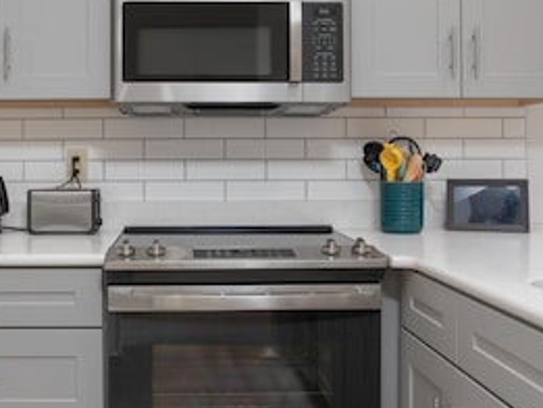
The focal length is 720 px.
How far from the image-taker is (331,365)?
6.49 feet

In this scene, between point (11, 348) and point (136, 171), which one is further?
point (136, 171)

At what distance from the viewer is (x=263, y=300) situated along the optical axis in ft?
6.30

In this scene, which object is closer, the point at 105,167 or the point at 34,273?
the point at 34,273

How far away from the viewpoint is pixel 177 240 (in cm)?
233

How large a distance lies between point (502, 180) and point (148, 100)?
1274mm

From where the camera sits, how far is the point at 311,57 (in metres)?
2.20

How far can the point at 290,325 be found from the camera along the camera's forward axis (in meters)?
1.97

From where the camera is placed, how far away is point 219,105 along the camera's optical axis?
226cm

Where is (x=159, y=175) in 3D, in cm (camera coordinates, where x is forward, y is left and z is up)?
(254, 41, 10)

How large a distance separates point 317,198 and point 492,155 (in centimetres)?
65

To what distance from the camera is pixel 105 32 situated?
2.20m

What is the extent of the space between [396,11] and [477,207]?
2.41 ft

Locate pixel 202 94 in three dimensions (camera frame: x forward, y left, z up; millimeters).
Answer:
(2172, 214, 336)

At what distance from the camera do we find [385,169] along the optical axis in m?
2.52

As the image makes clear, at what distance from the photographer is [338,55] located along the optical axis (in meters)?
2.21

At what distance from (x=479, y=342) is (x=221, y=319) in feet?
2.21

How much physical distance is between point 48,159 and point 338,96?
3.44 feet

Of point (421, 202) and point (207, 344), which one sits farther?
point (421, 202)

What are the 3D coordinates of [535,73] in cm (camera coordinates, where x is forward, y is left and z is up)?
(239, -83, 42)

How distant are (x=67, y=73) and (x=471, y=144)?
1.46 metres
